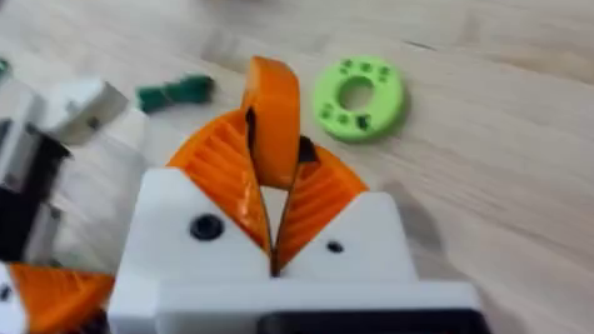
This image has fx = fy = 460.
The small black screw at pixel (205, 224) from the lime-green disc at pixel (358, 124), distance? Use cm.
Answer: 29.6
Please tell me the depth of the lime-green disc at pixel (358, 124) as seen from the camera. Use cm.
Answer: 41.5
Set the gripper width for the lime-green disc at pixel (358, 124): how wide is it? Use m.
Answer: 0.085
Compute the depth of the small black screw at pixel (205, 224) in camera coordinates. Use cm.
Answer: 13.7
